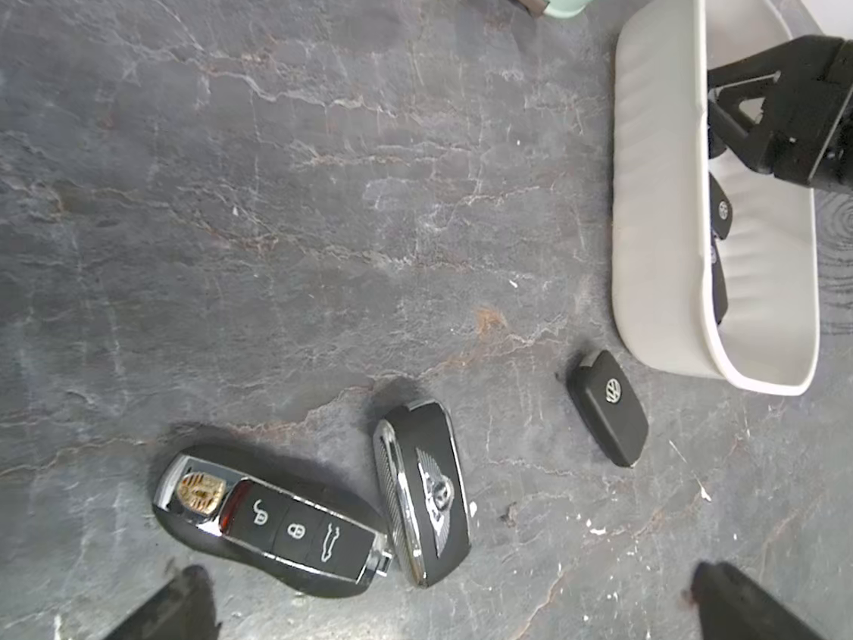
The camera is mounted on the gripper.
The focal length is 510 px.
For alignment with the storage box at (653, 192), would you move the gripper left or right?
Right
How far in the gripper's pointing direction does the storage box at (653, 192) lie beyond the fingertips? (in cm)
21.7 centimeters
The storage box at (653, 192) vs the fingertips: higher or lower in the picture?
Higher
